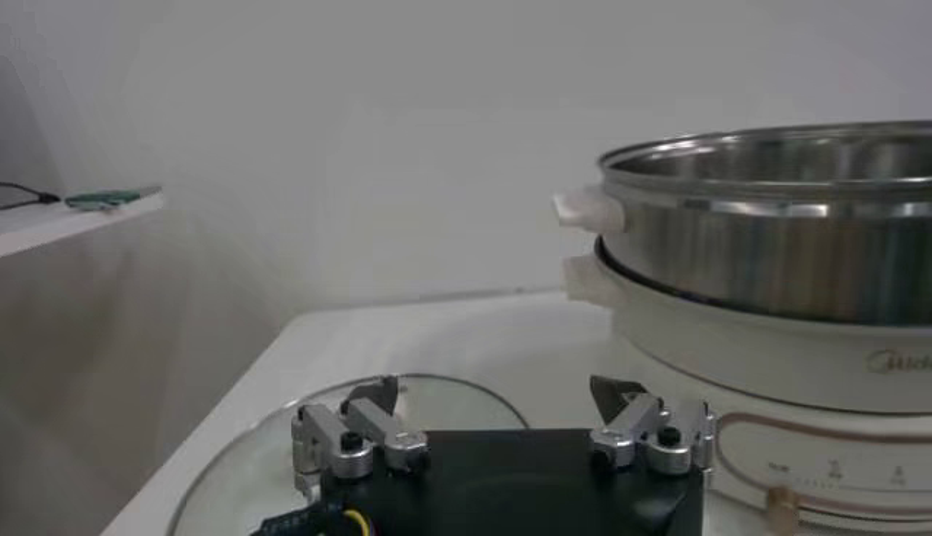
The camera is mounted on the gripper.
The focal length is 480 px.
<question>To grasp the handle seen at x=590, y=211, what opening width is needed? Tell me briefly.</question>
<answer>About 0.047 meters.</answer>
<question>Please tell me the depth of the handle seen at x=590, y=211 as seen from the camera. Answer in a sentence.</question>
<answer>The depth is 0.328 meters.</answer>
